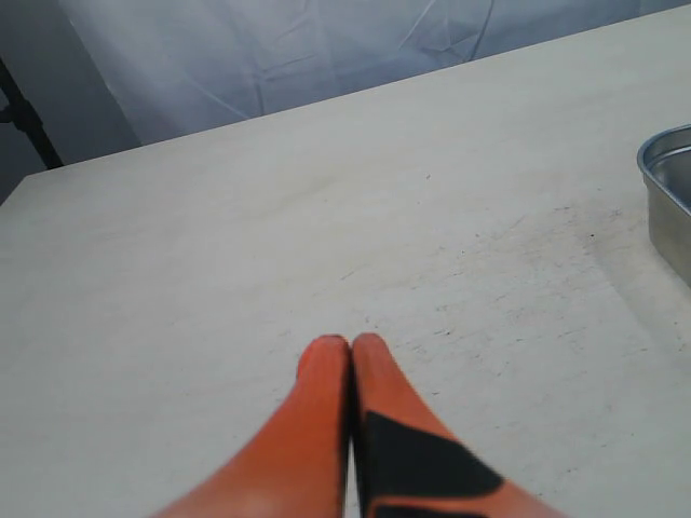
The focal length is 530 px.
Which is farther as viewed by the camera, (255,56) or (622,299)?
(255,56)

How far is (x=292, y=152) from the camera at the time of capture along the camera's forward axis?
575 mm

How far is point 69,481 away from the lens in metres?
0.307

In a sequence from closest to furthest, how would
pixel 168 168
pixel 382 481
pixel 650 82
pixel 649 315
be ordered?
1. pixel 382 481
2. pixel 649 315
3. pixel 650 82
4. pixel 168 168

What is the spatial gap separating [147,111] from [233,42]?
15.5 cm

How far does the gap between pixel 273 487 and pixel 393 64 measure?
0.697m

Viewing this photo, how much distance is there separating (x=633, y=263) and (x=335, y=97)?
1.418 ft

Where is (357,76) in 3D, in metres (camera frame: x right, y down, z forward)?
(0.018, -0.212, 0.712)

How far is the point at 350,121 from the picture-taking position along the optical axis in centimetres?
60.3

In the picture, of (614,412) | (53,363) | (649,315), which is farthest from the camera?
(53,363)

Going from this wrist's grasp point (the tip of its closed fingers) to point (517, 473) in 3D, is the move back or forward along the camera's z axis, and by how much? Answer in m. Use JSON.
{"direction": "forward", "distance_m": 0.132}

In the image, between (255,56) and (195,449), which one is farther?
(255,56)

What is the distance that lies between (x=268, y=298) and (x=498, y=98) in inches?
13.15

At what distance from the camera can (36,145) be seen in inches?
28.44

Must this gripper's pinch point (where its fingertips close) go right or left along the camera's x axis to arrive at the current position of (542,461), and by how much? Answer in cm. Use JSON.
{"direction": "right", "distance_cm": 9.2}

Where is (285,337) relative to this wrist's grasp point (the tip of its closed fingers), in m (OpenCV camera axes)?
(-0.041, 0.037, 0.236)

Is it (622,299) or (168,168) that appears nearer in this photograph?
(622,299)

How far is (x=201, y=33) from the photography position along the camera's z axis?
26.27 inches

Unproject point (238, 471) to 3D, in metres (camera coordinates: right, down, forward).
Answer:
(-0.013, 0.030, 0.068)

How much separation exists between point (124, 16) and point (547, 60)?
50.2cm

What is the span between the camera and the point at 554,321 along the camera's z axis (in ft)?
1.034

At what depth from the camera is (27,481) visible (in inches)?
12.34

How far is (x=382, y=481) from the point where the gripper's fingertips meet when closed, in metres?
0.054

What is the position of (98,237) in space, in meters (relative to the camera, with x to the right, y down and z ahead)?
(-0.239, 0.003, 0.521)

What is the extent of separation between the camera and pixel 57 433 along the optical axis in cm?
33.7

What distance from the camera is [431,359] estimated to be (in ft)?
1.029

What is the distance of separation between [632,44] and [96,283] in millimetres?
596
